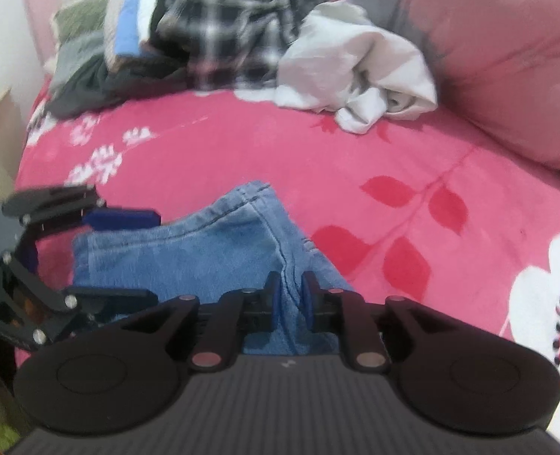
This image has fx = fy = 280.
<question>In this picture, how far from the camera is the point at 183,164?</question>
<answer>Around 274 mm</answer>
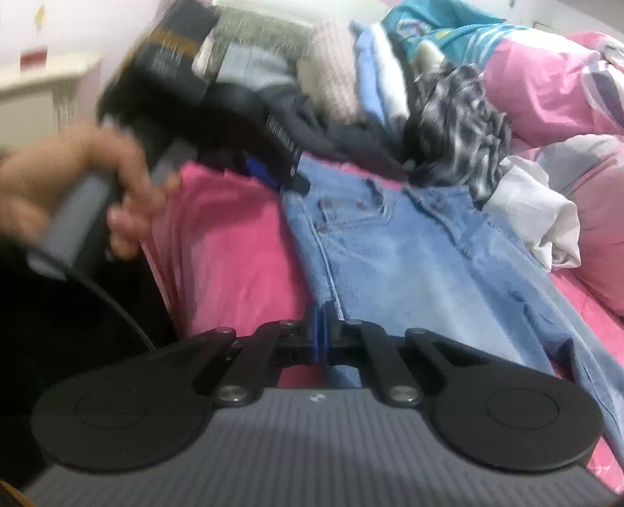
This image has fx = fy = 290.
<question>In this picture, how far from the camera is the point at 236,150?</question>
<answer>Around 181 mm</answer>
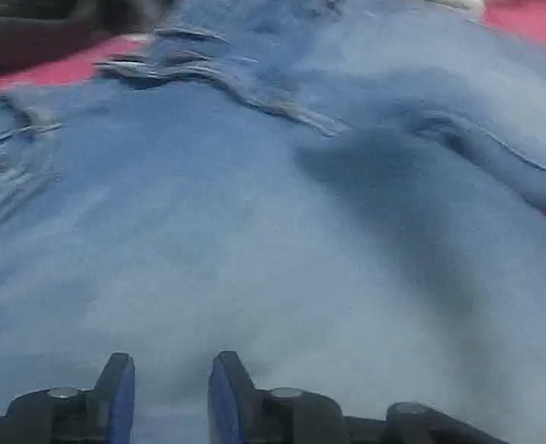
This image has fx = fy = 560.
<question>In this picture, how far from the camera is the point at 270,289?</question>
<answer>Around 165 mm</answer>
